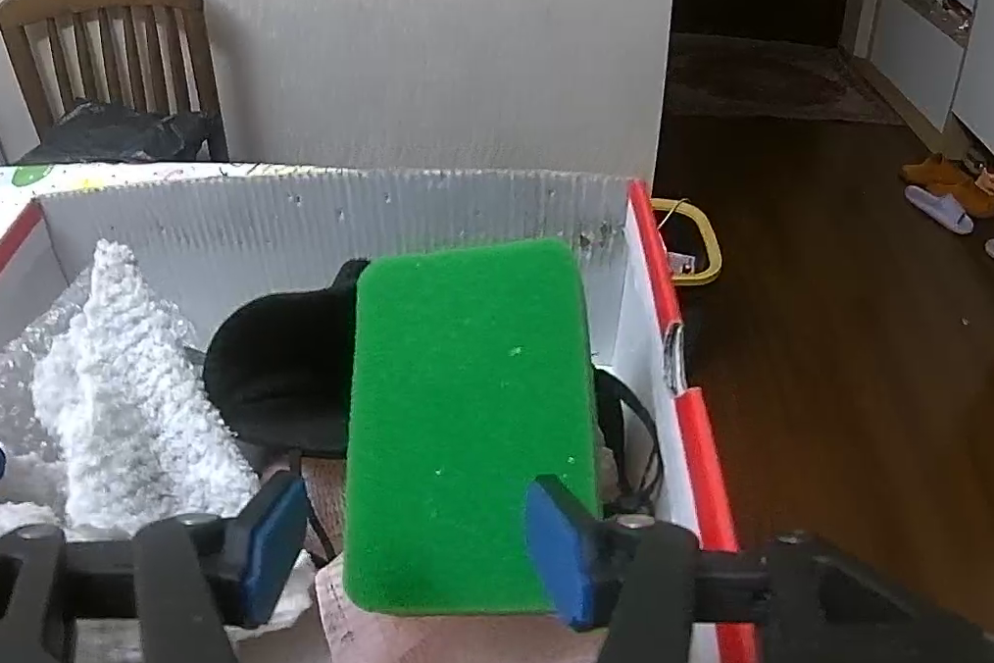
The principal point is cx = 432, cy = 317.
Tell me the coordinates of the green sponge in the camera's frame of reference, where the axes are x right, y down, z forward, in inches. (0.5, 0.8, 7.5)
